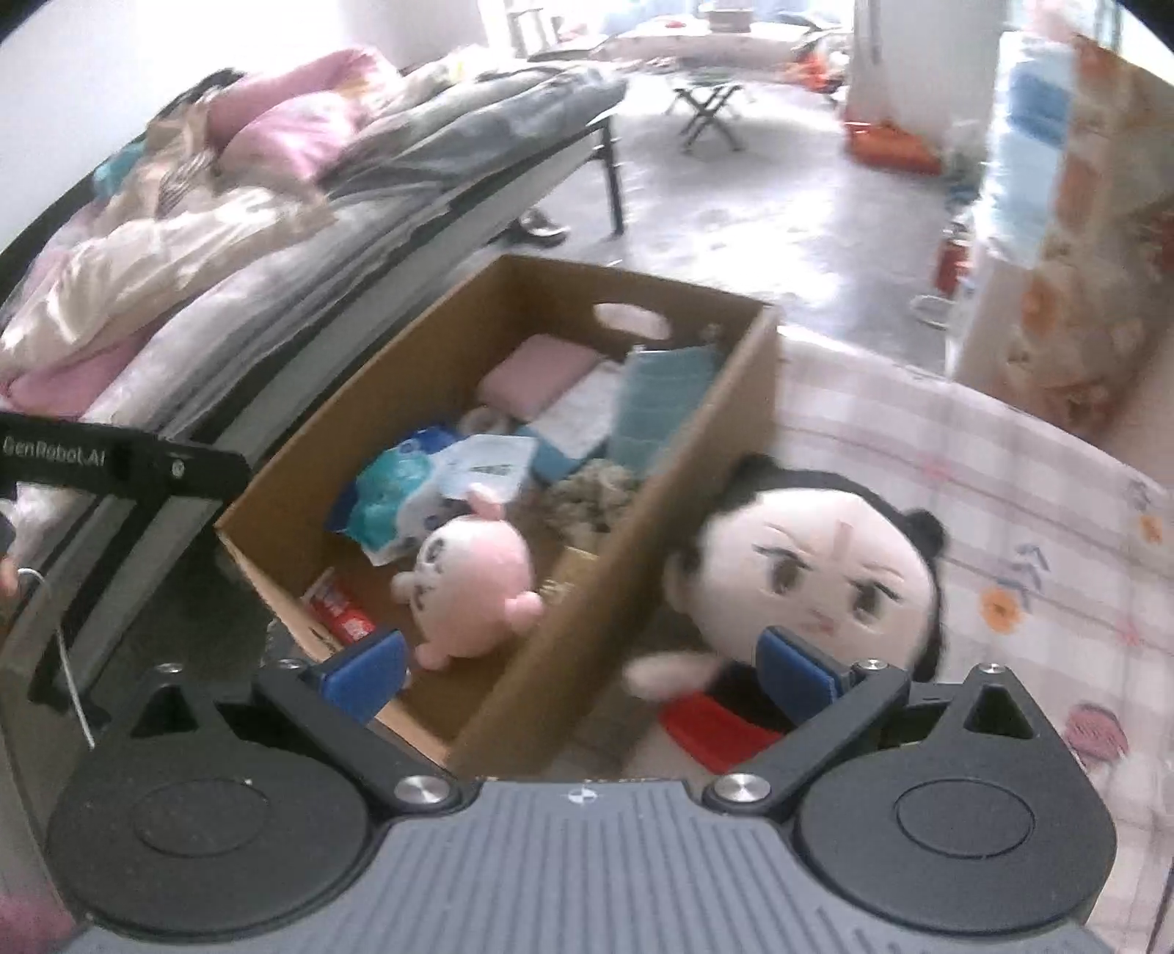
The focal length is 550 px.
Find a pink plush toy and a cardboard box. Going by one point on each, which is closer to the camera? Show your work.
Pink plush toy: pixel (470, 588), depth ≈ 33.1 cm
Cardboard box: pixel (345, 441), depth ≈ 43.2 cm
Compare the depths: 33.1 < 43.2
Closer to the camera: pink plush toy
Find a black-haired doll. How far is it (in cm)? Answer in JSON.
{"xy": [815, 566], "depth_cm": 25.4}
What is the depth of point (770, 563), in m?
0.263
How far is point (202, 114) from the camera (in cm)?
75.8
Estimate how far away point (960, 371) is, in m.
0.870
